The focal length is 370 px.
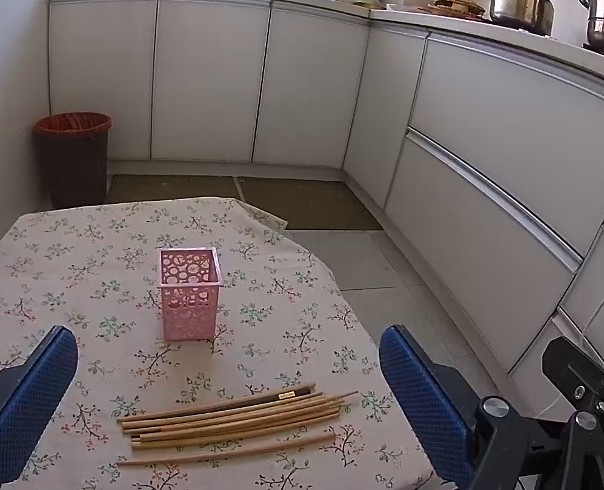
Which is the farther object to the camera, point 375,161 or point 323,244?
point 375,161

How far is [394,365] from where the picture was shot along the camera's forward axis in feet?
0.364

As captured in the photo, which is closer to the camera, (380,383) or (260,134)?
(380,383)

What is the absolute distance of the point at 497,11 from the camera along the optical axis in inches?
35.29

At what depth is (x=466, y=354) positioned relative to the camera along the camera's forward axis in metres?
0.915

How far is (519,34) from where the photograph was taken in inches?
25.10

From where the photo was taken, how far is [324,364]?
484mm

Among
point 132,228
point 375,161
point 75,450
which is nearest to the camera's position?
point 75,450

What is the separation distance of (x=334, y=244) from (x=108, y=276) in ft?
2.695

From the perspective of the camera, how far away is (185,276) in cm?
48.2

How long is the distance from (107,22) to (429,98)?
108.0cm

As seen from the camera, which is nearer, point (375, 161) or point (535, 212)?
point (535, 212)

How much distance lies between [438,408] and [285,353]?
418 mm

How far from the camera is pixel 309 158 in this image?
60.60 inches

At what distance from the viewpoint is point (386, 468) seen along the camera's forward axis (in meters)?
0.366

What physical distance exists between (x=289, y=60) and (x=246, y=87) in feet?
0.626

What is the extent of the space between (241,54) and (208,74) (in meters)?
0.141

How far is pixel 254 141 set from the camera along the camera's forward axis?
1.421 meters

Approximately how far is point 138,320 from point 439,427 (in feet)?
1.540

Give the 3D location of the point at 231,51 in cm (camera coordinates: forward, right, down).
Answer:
(118.4, -22.7, -68.8)

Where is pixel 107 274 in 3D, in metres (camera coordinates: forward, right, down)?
(0.528, -0.301, 0.050)

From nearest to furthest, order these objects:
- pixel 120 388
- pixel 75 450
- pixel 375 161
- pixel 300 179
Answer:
pixel 75 450 < pixel 120 388 < pixel 375 161 < pixel 300 179

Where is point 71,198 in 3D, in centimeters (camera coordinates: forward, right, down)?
(105.1, -74.6, -14.9)
